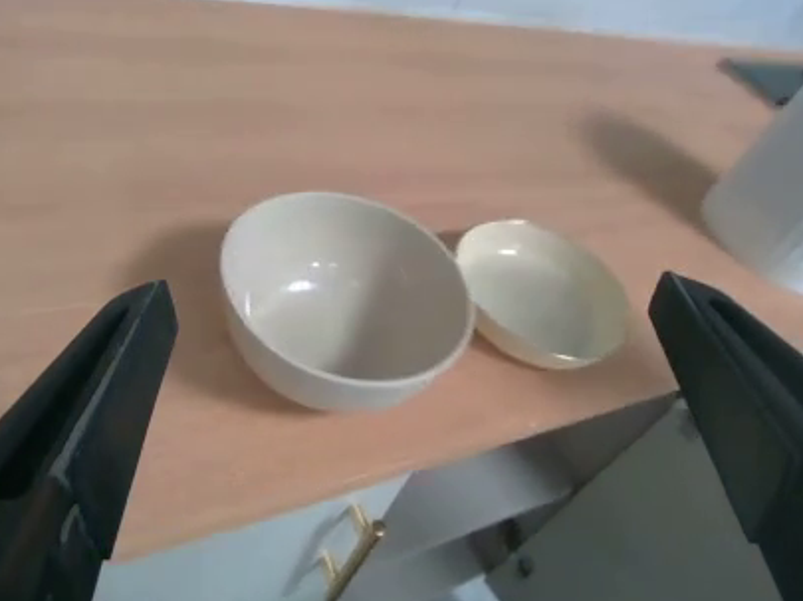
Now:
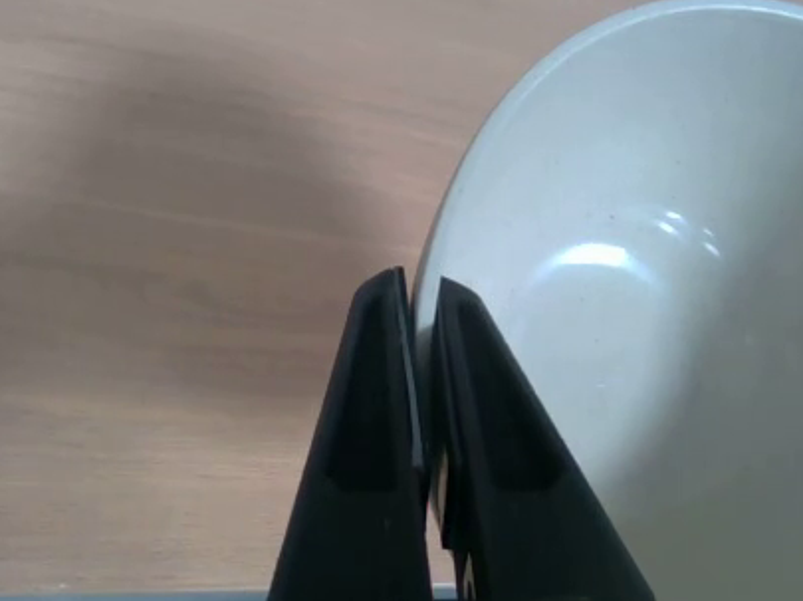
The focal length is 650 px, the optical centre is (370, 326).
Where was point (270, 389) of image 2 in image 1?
[234, 379]
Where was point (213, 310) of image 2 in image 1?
[179, 345]
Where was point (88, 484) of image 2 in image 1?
[144, 460]
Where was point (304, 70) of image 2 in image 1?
[178, 189]
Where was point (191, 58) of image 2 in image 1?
[100, 202]
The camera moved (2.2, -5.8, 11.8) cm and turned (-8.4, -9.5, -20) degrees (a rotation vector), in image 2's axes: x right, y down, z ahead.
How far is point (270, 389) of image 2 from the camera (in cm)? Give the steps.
Match in image 1: (234, 379)
Lens distortion: small
With the camera's turn undone = (234, 379) rotated by (8.4, 9.5, 20) degrees = (348, 255)
Parallax in y = 255 - 389 = -134 px
Pixels from centre = 255 - 326 = -71 px
Depth = (focal length * move down - pixels from centre * move ahead) / parallax = (650 * (-5.8) - (-71) * 11.8) / (-134) = (-3770 - (-837.8)) / (-134) = -2932.2 / (-134) = 21.9 cm
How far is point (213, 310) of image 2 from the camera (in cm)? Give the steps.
Match in image 1: (179, 345)
Lens distortion: small
With the camera's turn undone = (179, 345) rotated by (8.4, 9.5, 20) degrees = (309, 205)
Parallax in y = 205 - 310 = -105 px
Pixels from centre = 205 - 326 = -121 px
Depth = (focal length * move down - pixels from centre * move ahead) / parallax = (650 * (-5.8) - (-121) * 11.8) / (-105) = (-3770 - (-1427.8)) / (-105) = -2342.2 / (-105) = 22.3 cm
